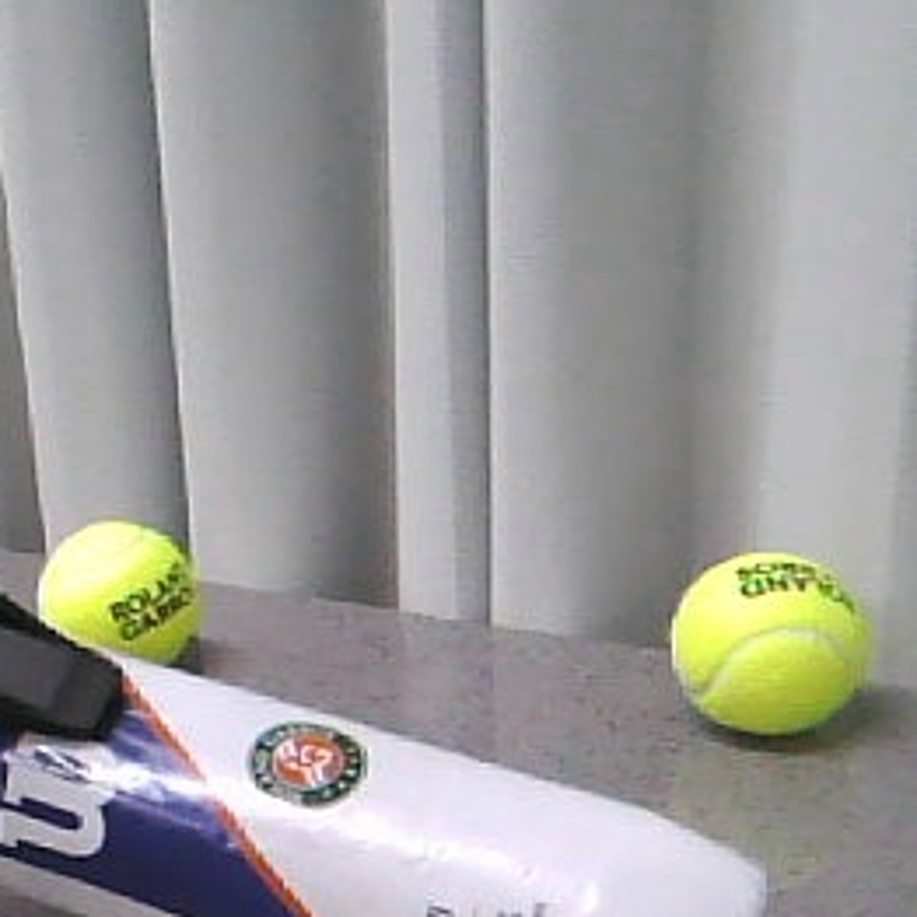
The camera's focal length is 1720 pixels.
What is the depth value of the ball at (768, 631)?
(A) 36 centimetres
(B) 60 centimetres
B
how wide would u say the ball at (768, 631) is
(A) 7 centimetres
(B) 3 centimetres
(C) 29 centimetres
(D) 14 centimetres
A
